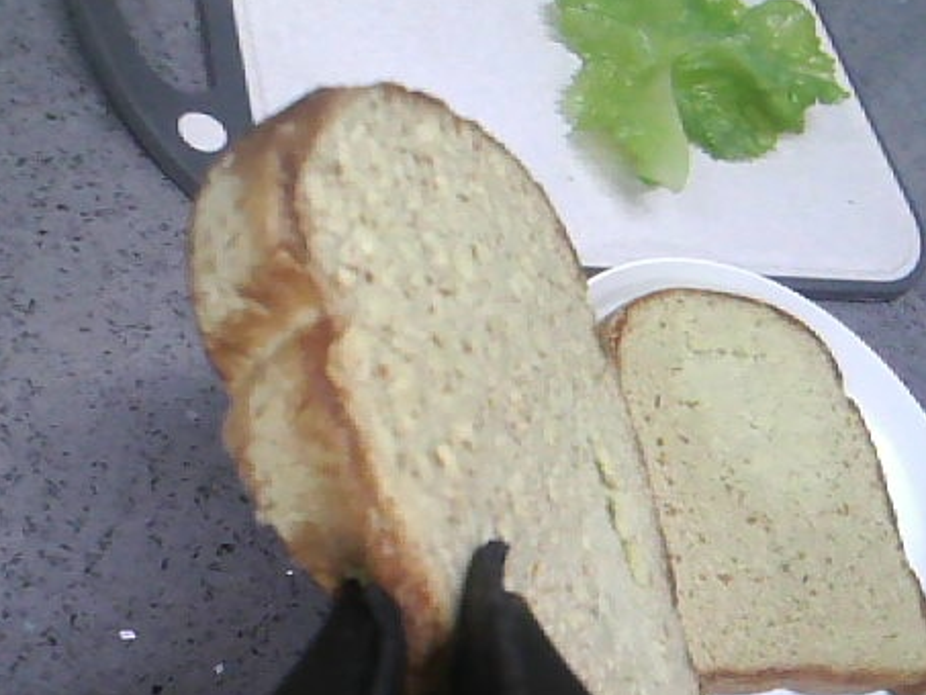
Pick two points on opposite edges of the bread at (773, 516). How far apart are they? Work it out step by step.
True span ≈ 14.2 cm
Opposite edges: (698, 290), (831, 691)
Span in the image = √((831 - 698)² + (691 - 290)²) = 422 px
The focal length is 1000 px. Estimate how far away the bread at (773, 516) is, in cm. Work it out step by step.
Depth = focal length · true span / span in the image = 1000 · 14.2 / 422 = 33.6 cm
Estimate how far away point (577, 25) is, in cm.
41.3
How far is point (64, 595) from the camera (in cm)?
25.3
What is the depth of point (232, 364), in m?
0.122
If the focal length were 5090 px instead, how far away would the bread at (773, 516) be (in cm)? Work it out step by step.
Depth = focal length · true span / span in the image = 5090 · 14.2 / 422 = 171.3 cm
